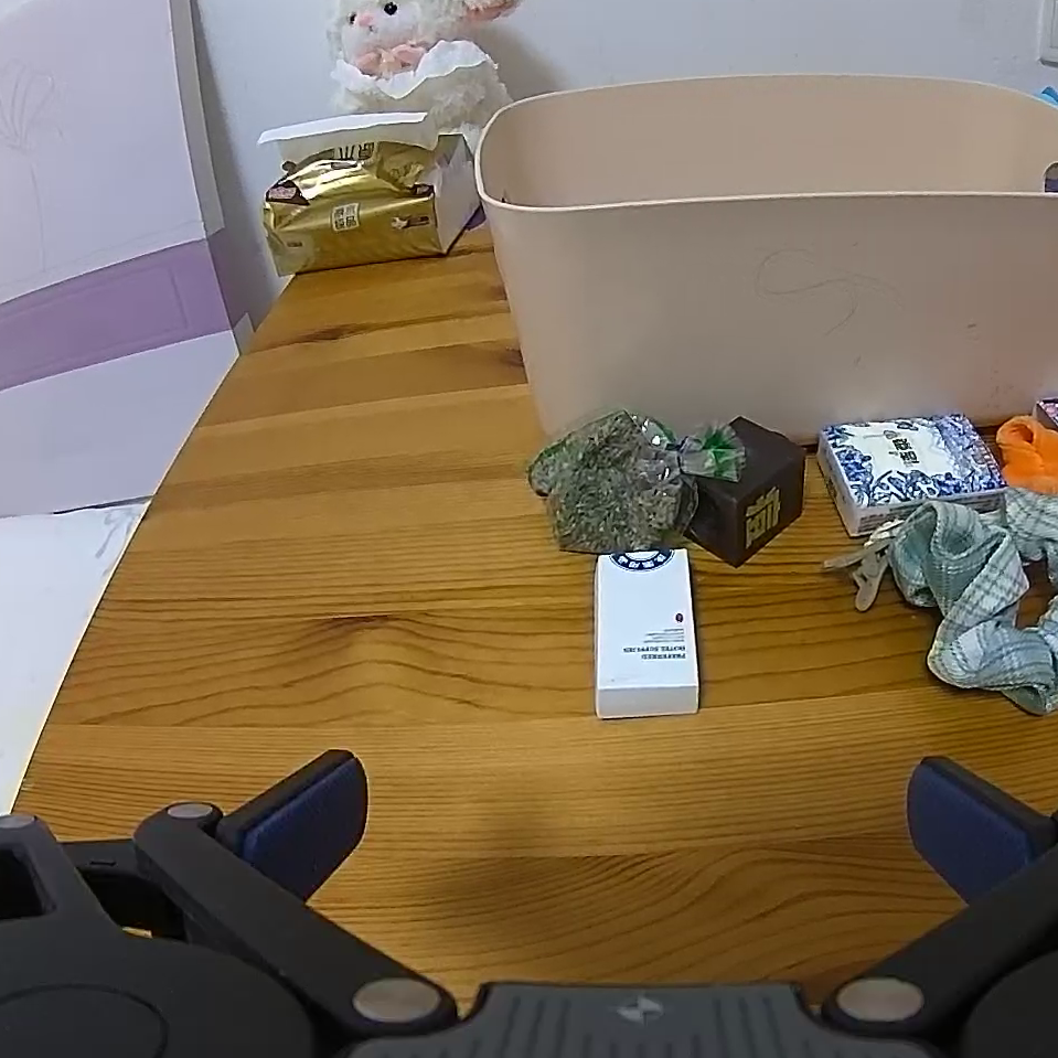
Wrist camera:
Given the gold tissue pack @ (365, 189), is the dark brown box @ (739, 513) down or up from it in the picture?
Down
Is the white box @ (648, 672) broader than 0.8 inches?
Yes
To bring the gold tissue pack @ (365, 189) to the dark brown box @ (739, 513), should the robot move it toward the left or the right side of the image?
Right
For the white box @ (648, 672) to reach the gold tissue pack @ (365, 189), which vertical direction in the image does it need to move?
Up
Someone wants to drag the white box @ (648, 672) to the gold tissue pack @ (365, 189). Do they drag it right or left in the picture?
Left
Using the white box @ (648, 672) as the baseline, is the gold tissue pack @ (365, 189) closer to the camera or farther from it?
Farther
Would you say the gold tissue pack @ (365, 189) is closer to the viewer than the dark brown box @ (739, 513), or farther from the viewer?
Farther
